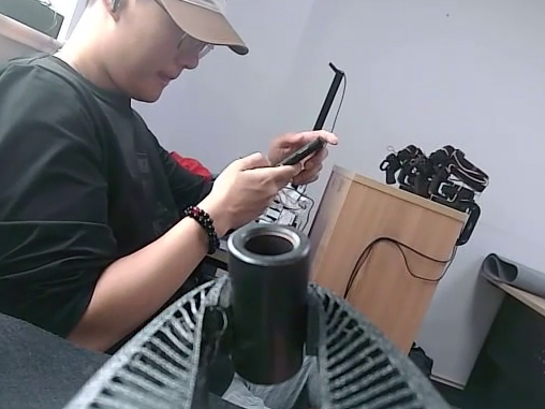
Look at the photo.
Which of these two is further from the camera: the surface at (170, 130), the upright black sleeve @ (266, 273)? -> surface at (170, 130)
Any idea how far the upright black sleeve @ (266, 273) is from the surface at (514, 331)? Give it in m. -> 2.24
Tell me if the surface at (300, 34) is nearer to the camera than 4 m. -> yes
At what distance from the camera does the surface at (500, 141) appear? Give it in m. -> 2.05
